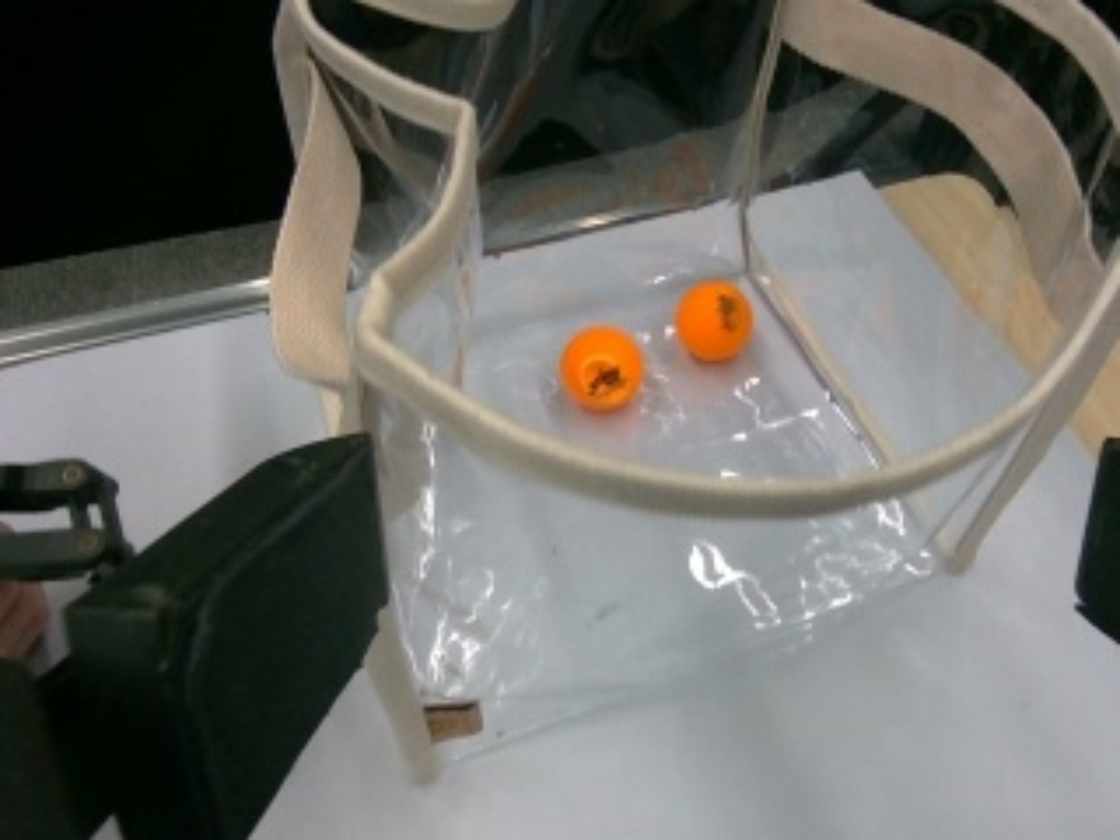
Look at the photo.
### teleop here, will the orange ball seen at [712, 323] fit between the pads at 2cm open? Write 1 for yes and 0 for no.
0

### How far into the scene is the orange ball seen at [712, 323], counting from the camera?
39.5cm

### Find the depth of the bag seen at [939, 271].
46.4cm

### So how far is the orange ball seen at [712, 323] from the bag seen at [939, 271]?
16.4cm

